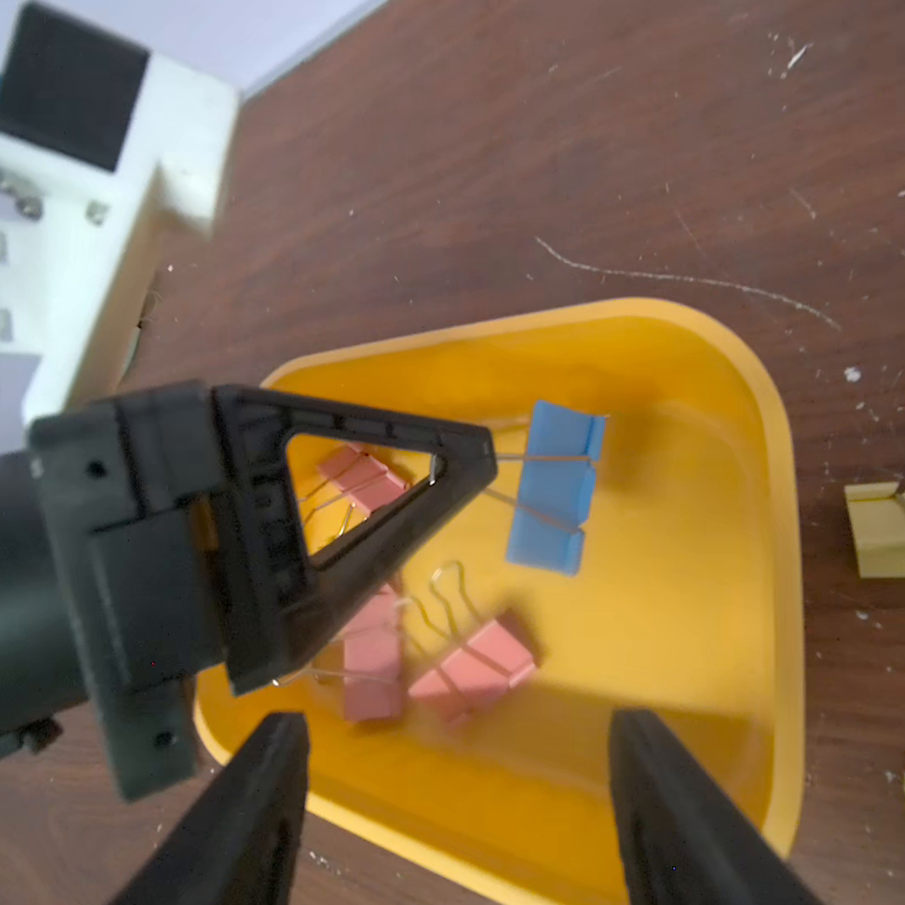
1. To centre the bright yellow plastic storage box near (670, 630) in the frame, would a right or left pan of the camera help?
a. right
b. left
a.
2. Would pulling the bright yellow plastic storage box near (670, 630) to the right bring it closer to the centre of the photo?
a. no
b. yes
a.
